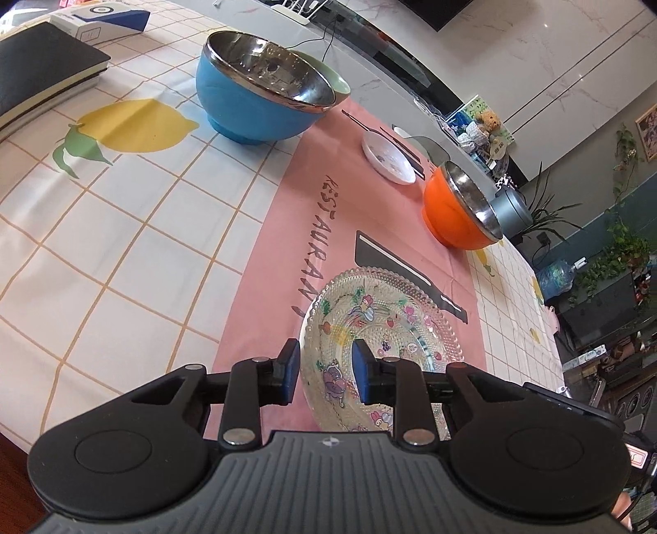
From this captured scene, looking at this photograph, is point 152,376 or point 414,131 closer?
point 152,376

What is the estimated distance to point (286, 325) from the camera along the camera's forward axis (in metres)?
0.186

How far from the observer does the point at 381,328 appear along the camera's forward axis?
0.218 meters

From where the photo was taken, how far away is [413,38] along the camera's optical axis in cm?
119.6

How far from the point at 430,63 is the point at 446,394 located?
5.733 ft

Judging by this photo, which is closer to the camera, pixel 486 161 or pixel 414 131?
pixel 414 131

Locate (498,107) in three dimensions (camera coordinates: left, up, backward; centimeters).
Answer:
(-97.8, 96.7, -138.2)

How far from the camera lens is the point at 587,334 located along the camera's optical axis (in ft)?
8.158

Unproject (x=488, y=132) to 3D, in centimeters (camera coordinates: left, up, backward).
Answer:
(-90.4, 80.5, -143.1)

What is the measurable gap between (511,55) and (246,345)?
1866mm

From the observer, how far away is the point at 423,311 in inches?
9.46

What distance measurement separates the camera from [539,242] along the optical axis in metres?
2.064

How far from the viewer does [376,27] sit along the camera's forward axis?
3.901 feet

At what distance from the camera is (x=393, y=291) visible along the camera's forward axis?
0.769 feet

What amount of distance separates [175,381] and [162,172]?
0.159 meters

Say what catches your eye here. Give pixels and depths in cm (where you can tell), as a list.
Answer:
- lemon-print tablecloth (122,229): 14.6 cm
- black notebook (41,78)
- orange bowl (459,209): 32.4 cm
- grey pot (511,207): 140.6 cm
- blue steel-lined bowl (263,95): 18.1 cm
- pink placemat (328,214): 26.6 cm

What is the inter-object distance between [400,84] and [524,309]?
4.635ft

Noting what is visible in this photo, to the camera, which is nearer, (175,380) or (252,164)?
(175,380)
